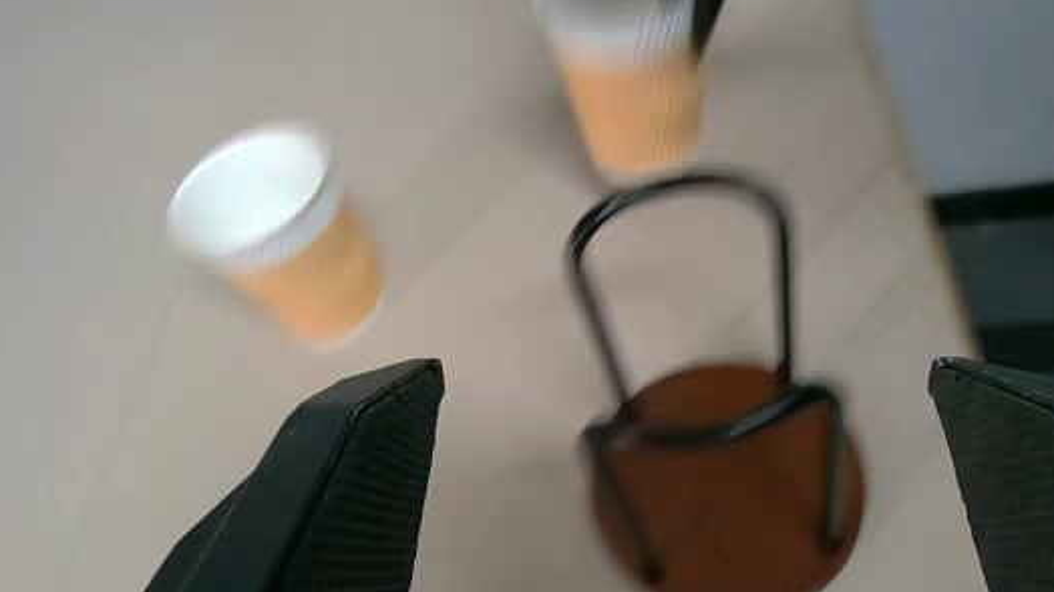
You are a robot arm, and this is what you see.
Can you estimate how long the tan paper cup at (276,250) is (inches)? Answer in a sentence.
Measured along its longest side, the tan paper cup at (276,250) is about 4.0 inches.
Tell me how far into the scene the tan paper cup at (276,250) sits, measured from the camera. Use inches. Answer in a sentence.
The depth of the tan paper cup at (276,250) is 13.1 inches.
